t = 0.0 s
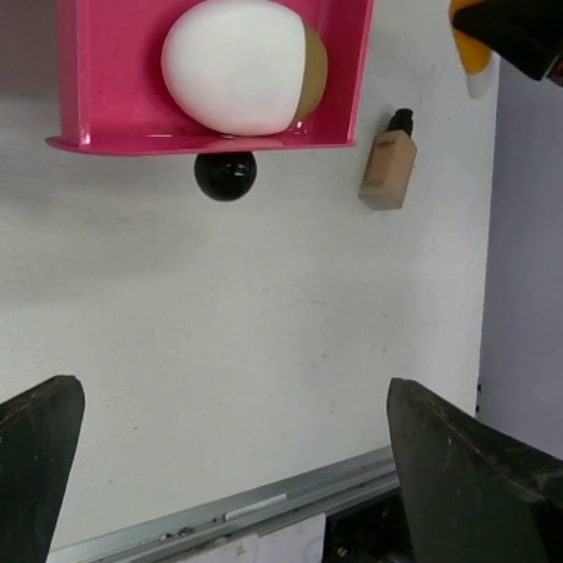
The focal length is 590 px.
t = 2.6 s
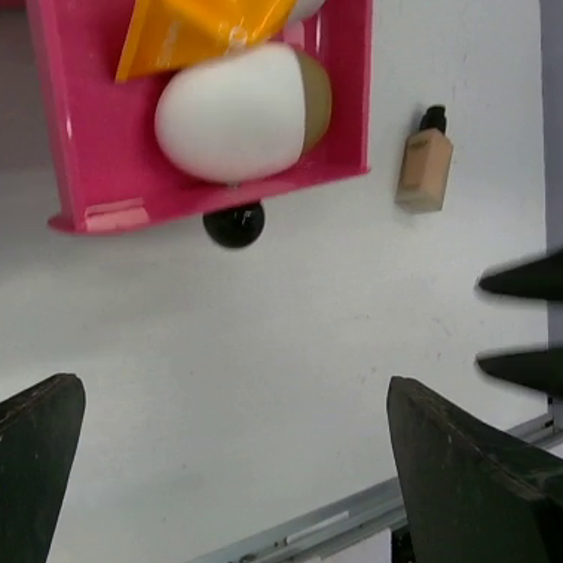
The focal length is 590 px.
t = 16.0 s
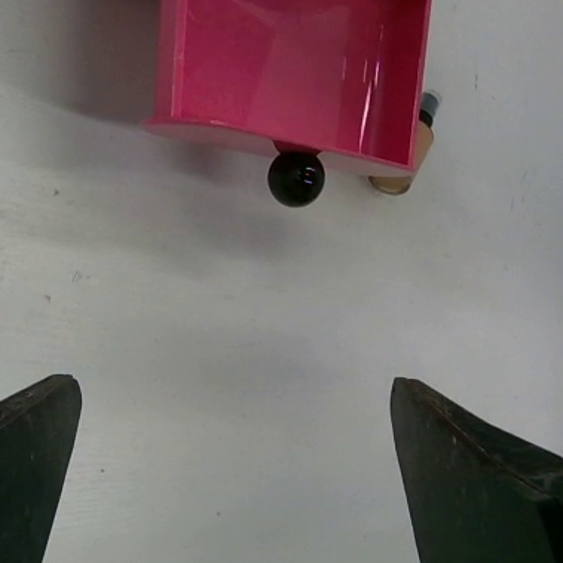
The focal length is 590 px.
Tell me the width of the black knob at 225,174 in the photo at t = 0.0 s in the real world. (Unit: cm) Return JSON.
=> {"estimate_cm": 2.9}
